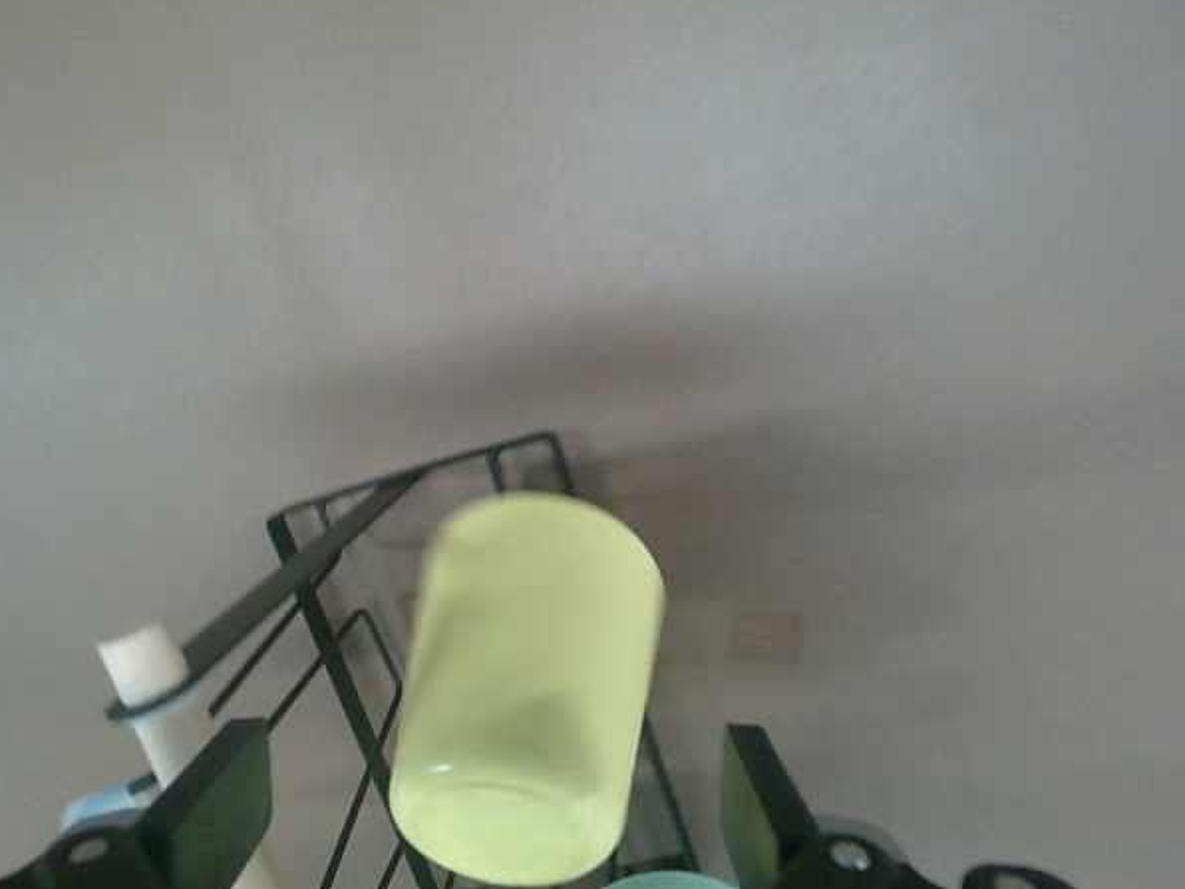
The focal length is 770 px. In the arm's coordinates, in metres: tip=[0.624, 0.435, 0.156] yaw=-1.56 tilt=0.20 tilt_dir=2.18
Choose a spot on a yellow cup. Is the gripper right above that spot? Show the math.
Yellow cup: at (541, 591)
Going straight down, the gripper lands at: (524, 685)
Gap right in the image ~ 0.000 m
Gap up in the image ~ 0.015 m
Image right, in the arm's axes = (cos(yaw), sin(yaw)) = (cos(-1.56), sin(-1.56)) = (0.011, -1.000)
Image up, in the arm's axes = (-sin(yaw), cos(yaw)) = (1.000, 0.011)
Move = gap right * image right + gap up * image up = 0.000 * (0.011, -1.000) + 0.015 * (1.000, 0.011) = (0.015, 0.000) m
New position = tip + move = (0.624, 0.435) + (0.015, 0.000) = (0.639, 0.435) m
Distance to move = sqrt(0.015**2 + 0.000**2) = 0.015 m
Lined up (within 0.02 m)? 0.015 < 0.02, so yes
